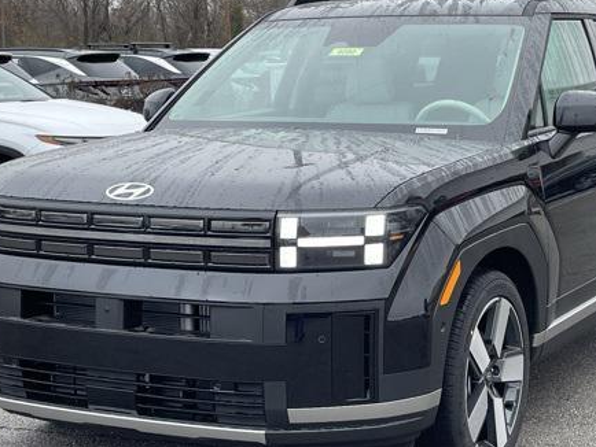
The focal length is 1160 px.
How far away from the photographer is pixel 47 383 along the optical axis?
3928 millimetres

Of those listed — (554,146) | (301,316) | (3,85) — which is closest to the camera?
(301,316)

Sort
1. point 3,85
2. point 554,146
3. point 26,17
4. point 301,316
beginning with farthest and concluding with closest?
1. point 26,17
2. point 3,85
3. point 554,146
4. point 301,316

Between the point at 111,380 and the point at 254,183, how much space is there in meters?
0.79

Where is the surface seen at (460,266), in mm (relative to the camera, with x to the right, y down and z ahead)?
(544, 145, 3870)

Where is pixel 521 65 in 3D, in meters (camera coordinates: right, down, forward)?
(0.93, -0.66, 4.80)

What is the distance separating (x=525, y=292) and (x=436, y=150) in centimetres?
72

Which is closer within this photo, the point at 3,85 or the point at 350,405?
the point at 350,405

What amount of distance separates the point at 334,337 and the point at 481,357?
0.77m

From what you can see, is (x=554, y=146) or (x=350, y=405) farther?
(x=554, y=146)

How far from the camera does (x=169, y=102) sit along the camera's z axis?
543cm

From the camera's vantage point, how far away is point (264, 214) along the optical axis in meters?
3.63

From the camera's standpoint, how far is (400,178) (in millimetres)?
3802

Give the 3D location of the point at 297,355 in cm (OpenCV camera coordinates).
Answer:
(0, 41, 360)

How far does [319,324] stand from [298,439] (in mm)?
382

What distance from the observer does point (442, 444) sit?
399 cm

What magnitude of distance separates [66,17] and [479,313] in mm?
56638

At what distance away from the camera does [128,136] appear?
16.2 ft

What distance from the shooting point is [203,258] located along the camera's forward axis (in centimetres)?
368

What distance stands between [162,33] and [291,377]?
56.7 metres

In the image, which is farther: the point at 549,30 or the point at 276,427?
the point at 549,30

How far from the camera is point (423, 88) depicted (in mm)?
4880

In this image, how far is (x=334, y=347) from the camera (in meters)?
3.62
